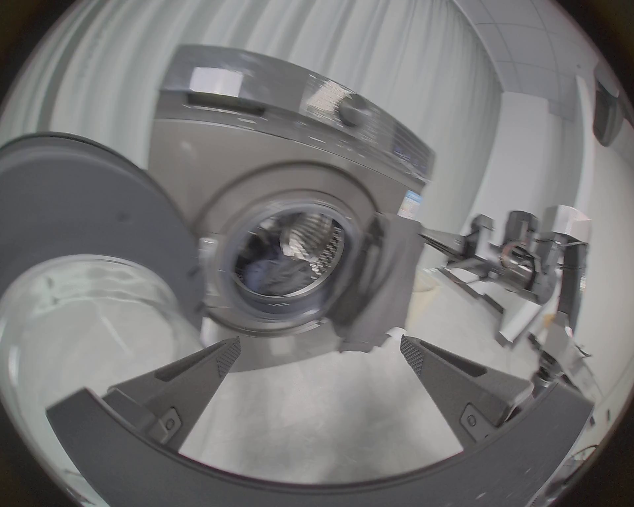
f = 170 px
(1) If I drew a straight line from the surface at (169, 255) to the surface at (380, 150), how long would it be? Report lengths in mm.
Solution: 375 mm
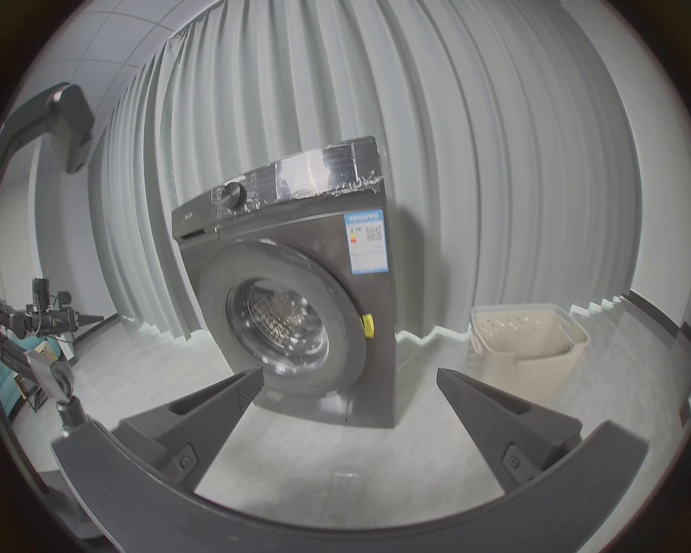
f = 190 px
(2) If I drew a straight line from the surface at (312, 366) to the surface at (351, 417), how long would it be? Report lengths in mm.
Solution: 261 mm
